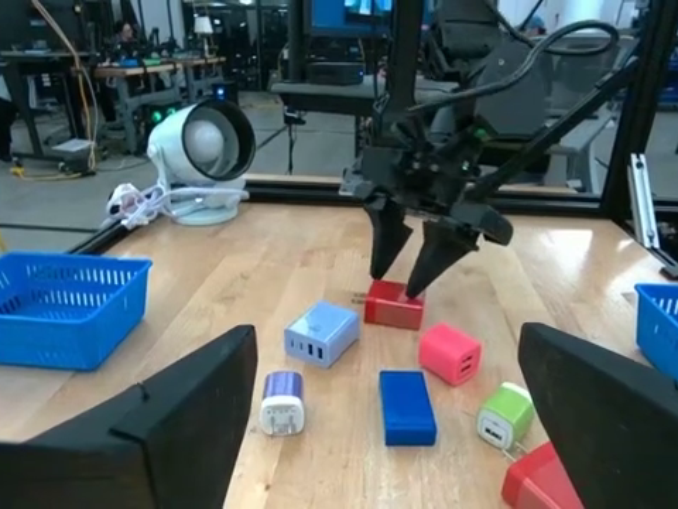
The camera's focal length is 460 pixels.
<question>In this image, which is closer: the spot at pixel 252,458 or the spot at pixel 239,389?</question>
<answer>spot at pixel 239,389</answer>
<question>Work out how far the spot at pixel 23,389 is from the camera's viewpoint. Give it in centimeters.</question>
<answer>36.0</answer>
<question>Determine whether the spot at pixel 413,242 is located at a distance greater than 100 cm from the camera. Yes or no?</question>
<answer>No</answer>
<question>Along the viewing direction, how far away is the spot at pixel 545,351, in centimeters?</question>
<answer>9.4</answer>
<question>Range to the spot at pixel 12,67, in centimeters?</question>
<answer>339.9</answer>
<question>Is the spot at pixel 167,306 less than 60 cm from the camera? Yes or no?</question>
<answer>Yes</answer>
<question>How far is the spot at pixel 239,389 to the spot at pixel 545,351, in centimeters?</question>
<answer>6.4</answer>
